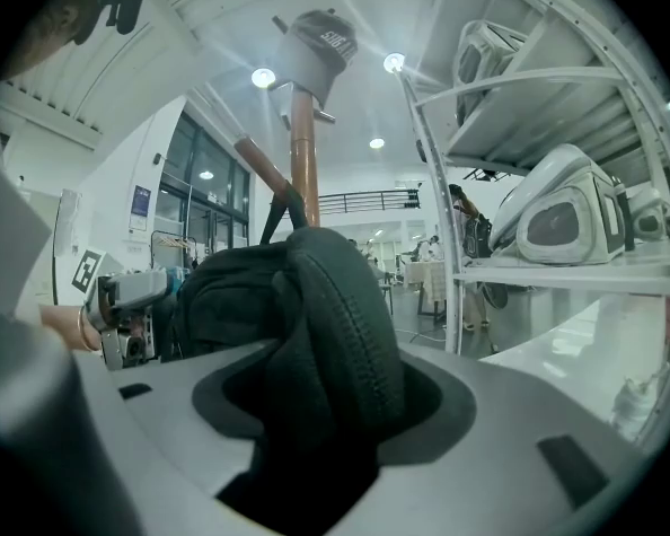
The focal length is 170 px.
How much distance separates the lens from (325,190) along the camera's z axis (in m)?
5.541

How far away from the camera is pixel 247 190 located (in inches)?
202.78

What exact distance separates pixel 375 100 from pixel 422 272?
409.2 centimetres

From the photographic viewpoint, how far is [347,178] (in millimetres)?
5442

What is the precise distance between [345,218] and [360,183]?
133.8 cm

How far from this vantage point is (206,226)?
347.0 cm

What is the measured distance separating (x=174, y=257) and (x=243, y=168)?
3873 mm

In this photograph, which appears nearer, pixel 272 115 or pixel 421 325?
pixel 421 325

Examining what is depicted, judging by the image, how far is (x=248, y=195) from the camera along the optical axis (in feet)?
16.822

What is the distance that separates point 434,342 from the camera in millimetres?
1435

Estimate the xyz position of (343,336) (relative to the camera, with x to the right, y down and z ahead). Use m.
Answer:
(0.004, 0.030, 0.072)

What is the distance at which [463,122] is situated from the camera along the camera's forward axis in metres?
0.368

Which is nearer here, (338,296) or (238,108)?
(338,296)

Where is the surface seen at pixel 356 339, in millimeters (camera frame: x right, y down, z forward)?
(9, 31, 70)

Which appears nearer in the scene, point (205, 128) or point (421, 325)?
point (421, 325)

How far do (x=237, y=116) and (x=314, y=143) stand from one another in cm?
519.7

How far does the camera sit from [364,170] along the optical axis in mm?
5389

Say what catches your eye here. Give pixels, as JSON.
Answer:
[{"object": "grey cap", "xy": [320, 44]}]
